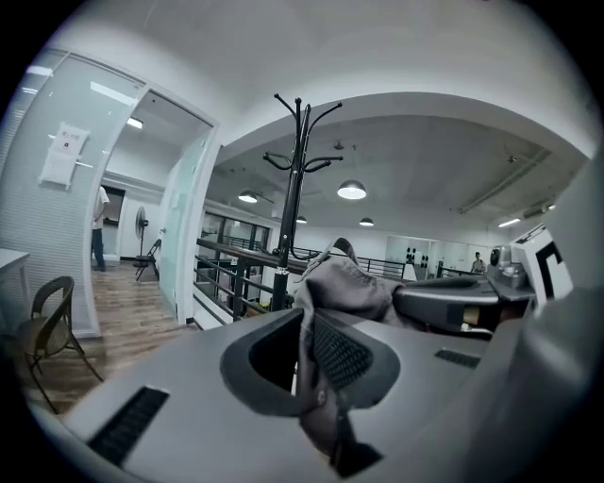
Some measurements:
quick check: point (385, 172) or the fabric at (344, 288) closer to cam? the fabric at (344, 288)
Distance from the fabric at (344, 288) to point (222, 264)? 5.91 metres
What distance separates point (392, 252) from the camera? 5.51 metres
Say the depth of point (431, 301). 0.09 metres
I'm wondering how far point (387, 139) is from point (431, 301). 3.03 metres
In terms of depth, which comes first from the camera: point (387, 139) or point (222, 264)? point (387, 139)
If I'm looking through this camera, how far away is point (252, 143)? 1.35 metres
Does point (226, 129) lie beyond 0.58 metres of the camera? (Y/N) Y
